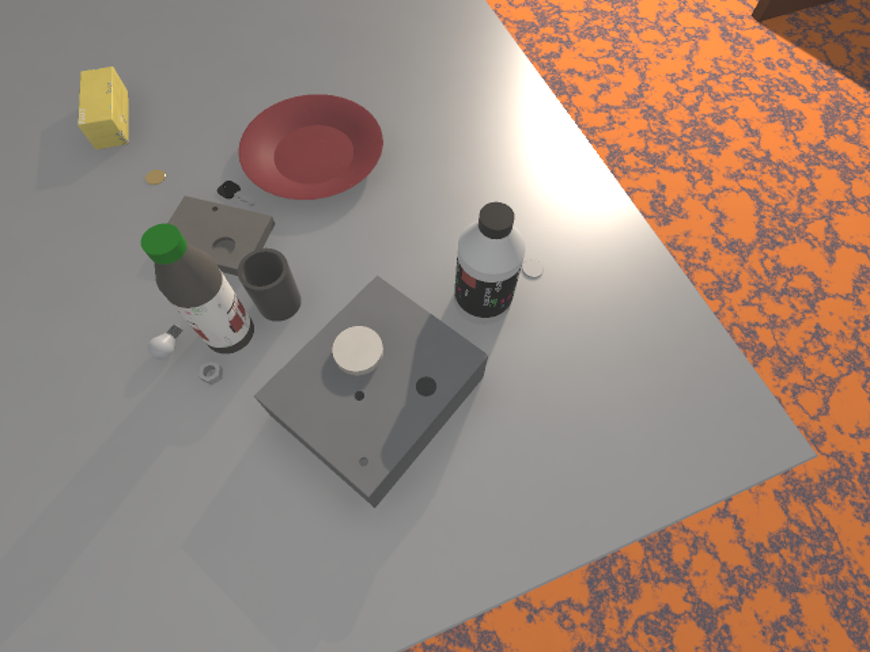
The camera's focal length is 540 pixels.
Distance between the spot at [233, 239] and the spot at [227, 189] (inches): 3
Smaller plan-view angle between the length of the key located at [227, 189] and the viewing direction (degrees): 57
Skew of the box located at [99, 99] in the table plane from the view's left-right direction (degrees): 75
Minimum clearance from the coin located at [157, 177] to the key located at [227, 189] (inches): 3
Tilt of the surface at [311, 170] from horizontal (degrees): 0
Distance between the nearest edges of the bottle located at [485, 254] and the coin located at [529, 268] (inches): 1
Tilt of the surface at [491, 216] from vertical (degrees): 90
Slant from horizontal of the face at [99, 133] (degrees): 90
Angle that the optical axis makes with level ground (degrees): 63
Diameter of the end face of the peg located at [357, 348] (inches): 2
